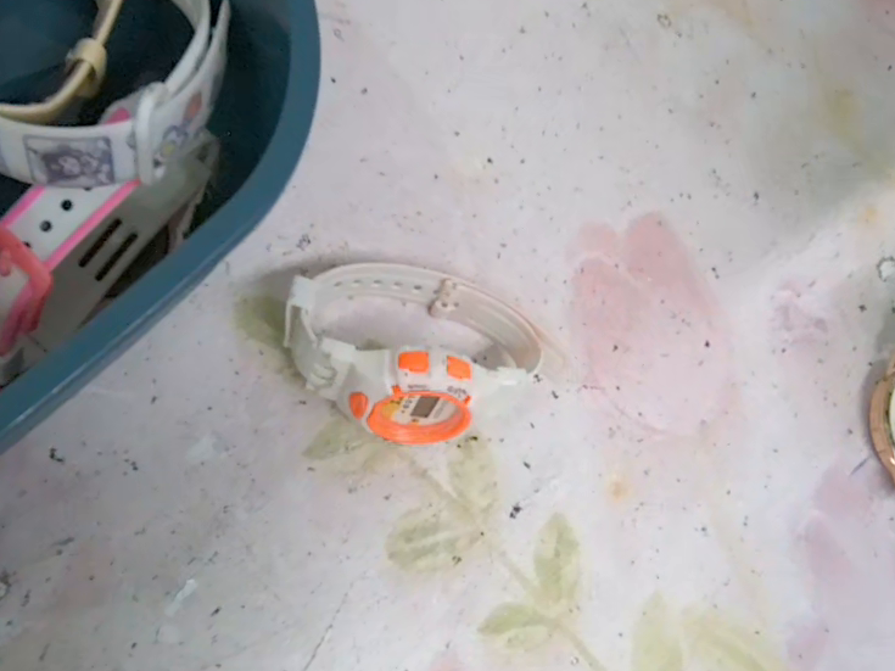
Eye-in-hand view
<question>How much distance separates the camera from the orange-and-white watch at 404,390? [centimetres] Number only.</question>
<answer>19.0</answer>
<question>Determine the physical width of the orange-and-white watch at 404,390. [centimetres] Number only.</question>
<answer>6.0</answer>
